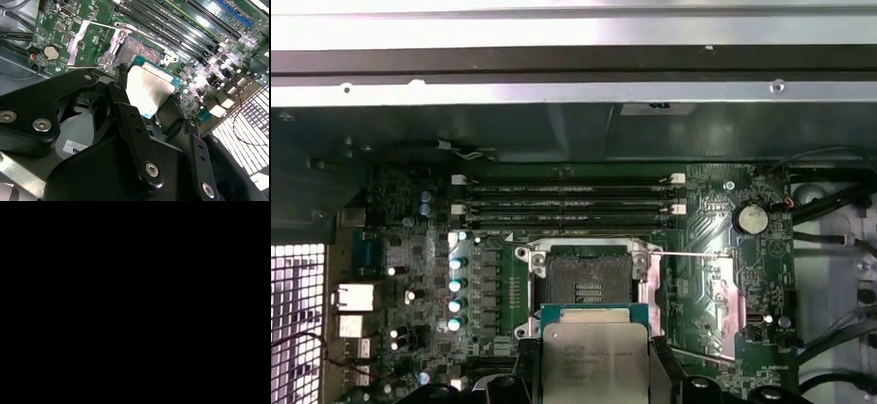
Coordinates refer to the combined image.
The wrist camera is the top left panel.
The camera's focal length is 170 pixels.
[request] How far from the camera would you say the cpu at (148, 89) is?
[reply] 14.6 centimeters
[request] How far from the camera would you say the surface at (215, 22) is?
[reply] 21.0 centimeters
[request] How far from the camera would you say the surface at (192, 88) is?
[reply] 27.3 centimeters
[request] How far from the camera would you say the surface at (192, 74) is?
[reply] 25.8 centimeters
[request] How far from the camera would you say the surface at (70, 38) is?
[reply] 23.0 centimeters
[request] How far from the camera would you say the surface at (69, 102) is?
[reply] 9.8 centimeters
